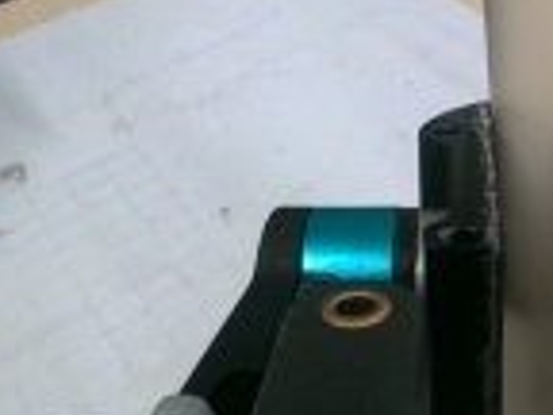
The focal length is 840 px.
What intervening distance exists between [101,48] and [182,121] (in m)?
0.132

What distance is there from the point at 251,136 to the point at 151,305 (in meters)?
0.141

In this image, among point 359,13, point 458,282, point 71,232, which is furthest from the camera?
point 359,13

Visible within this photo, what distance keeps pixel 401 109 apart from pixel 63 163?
0.731 ft

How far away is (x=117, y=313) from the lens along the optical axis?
0.479m

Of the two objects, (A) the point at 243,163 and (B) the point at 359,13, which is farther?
(B) the point at 359,13

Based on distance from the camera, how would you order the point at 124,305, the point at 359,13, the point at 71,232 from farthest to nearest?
the point at 359,13 > the point at 71,232 > the point at 124,305

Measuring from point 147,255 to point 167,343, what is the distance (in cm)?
6.9

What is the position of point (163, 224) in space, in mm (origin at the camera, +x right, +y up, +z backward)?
(-63, -9, -521)

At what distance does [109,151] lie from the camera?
584 mm

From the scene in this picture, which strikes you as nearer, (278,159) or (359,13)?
(278,159)

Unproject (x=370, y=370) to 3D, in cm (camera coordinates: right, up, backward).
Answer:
(0.7, -1.2, -6.2)

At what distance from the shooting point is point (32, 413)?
17.50 inches

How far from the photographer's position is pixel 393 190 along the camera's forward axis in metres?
0.498

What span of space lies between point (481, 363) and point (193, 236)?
434 millimetres

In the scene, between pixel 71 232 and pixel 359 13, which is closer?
pixel 71 232

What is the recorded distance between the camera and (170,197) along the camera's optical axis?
537 millimetres

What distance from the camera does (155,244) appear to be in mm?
512

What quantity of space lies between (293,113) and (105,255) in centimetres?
15.2

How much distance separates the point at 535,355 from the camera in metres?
0.112

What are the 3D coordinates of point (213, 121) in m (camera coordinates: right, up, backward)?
(-0.040, 0.059, -0.587)

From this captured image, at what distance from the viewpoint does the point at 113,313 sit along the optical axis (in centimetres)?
48.0

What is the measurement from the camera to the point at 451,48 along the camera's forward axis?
593mm
